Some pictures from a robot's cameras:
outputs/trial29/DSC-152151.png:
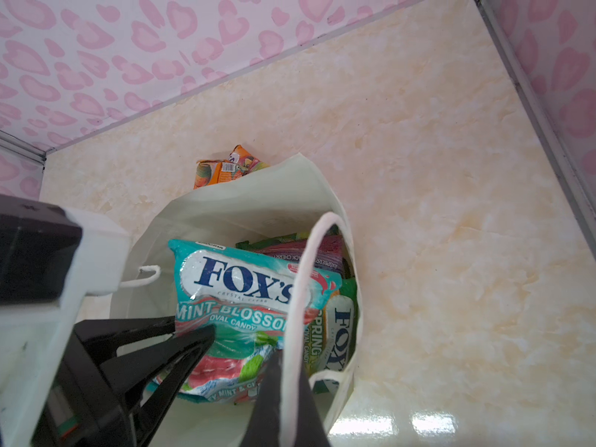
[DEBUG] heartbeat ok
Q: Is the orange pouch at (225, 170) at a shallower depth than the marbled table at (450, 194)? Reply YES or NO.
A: NO
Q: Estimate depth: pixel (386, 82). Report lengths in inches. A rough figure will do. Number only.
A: 19
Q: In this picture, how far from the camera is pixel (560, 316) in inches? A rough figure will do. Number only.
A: 13
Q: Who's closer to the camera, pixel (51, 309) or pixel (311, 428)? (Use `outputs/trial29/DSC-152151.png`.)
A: pixel (311, 428)
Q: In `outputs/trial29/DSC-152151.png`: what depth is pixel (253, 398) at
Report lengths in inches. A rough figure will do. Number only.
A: 9
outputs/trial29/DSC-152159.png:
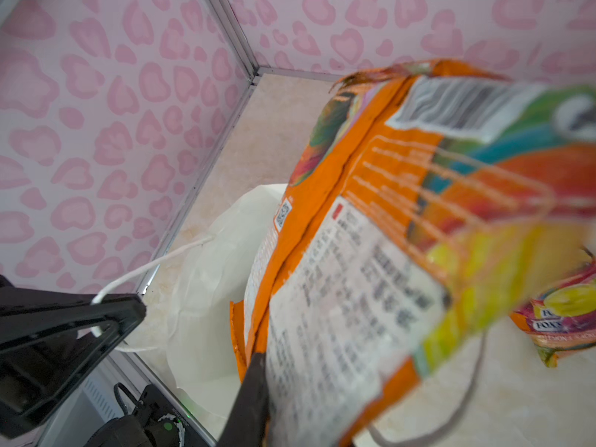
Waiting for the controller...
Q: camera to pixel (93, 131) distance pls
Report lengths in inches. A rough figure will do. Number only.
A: 18
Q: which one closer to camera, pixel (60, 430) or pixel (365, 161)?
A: pixel (365, 161)
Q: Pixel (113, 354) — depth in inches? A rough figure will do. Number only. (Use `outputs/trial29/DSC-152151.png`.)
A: 6
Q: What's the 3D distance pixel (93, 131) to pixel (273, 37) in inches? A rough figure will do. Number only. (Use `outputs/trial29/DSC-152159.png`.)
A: 17
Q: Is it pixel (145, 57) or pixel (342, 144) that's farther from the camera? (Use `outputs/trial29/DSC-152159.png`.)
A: pixel (145, 57)
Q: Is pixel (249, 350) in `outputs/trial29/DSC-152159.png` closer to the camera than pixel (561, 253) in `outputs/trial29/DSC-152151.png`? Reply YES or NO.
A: YES
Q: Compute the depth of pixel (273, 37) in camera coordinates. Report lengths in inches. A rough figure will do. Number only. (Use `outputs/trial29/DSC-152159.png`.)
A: 24
